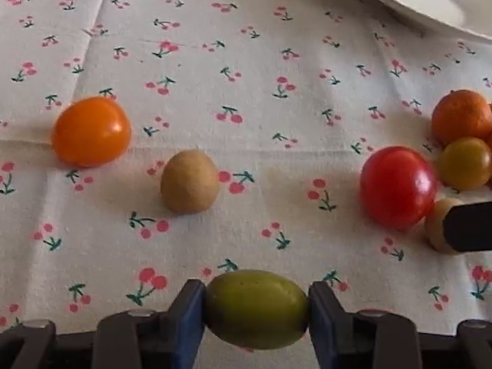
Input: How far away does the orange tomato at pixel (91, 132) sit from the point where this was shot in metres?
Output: about 0.205m
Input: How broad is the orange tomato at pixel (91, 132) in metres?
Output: about 0.038m
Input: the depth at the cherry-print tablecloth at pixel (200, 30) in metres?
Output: about 0.302m
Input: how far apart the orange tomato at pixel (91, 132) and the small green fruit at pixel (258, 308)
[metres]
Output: about 0.118m
